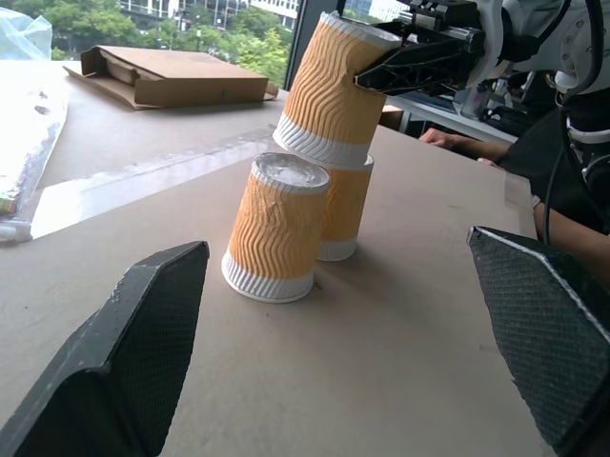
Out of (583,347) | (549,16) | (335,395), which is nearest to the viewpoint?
(583,347)

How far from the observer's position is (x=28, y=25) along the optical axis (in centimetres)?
46.1

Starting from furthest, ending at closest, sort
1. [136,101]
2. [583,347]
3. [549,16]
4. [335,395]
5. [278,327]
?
[136,101]
[549,16]
[278,327]
[335,395]
[583,347]

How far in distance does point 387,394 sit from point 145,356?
17.3cm

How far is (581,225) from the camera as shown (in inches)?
30.24

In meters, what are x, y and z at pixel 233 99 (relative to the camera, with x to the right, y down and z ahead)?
(-0.123, -0.224, 0.636)

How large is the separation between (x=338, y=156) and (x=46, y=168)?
9.97 inches

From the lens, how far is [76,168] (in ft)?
1.106

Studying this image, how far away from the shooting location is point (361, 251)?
0.334m

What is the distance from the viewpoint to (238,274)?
9.83 inches

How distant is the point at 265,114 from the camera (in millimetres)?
631

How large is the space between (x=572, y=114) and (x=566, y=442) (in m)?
0.386

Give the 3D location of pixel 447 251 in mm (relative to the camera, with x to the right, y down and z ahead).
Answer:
(139, 20, 370)

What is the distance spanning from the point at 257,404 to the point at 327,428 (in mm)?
35

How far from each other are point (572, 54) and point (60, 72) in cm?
65.2

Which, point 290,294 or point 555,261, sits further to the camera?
point 290,294

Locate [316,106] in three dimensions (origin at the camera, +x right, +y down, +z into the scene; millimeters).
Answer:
(7, -84, 254)

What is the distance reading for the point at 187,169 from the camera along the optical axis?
0.390m

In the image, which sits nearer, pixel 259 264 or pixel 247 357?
pixel 247 357

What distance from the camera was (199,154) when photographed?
43.1 centimetres

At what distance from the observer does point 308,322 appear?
240mm

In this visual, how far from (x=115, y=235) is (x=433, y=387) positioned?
0.231m
